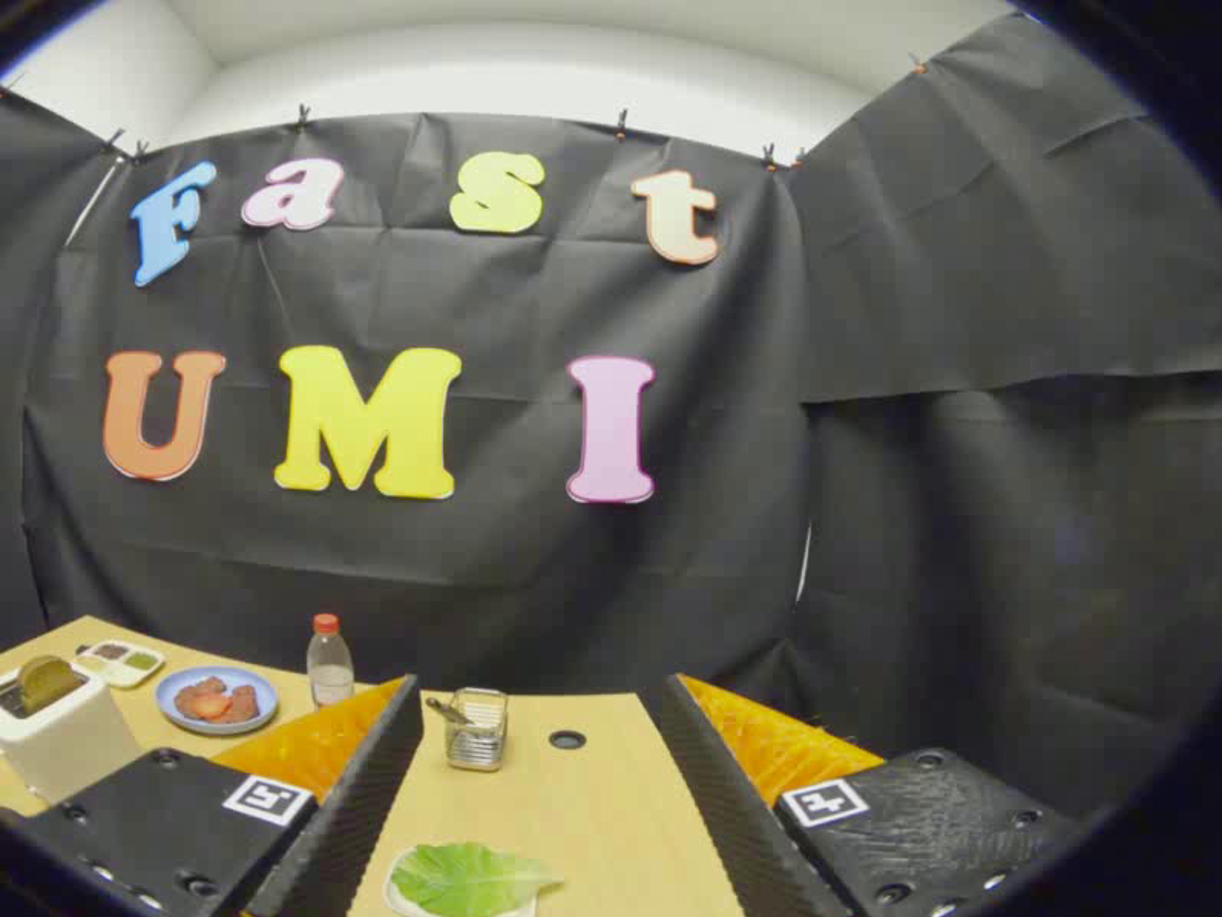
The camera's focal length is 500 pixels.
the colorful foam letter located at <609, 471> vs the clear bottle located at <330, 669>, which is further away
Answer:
The colorful foam letter
